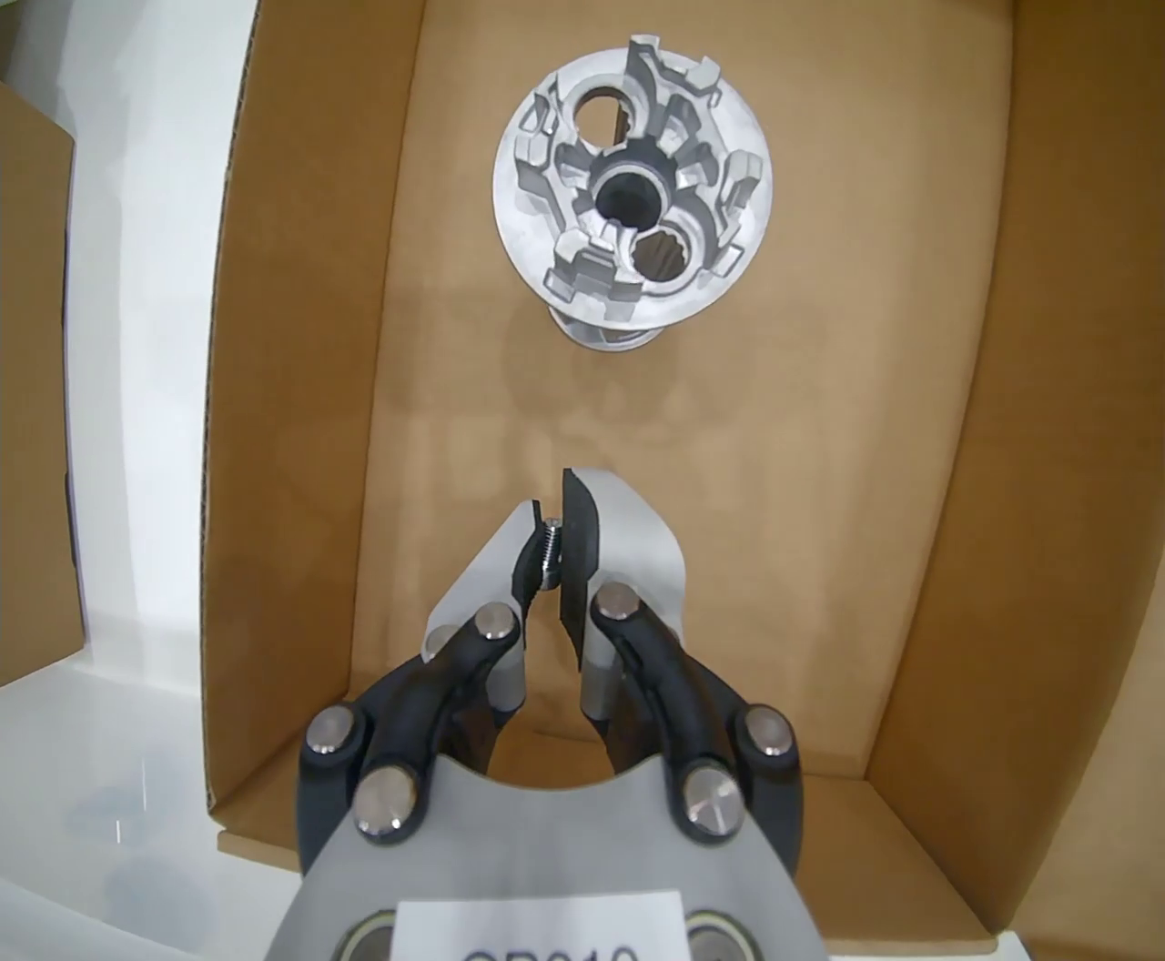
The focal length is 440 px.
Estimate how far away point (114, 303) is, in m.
0.16
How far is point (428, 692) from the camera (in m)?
0.07
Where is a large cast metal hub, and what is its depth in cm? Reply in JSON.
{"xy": [633, 239], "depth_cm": 9.3}
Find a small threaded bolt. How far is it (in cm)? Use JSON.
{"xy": [547, 545], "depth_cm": 11.8}
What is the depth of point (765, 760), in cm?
6.4
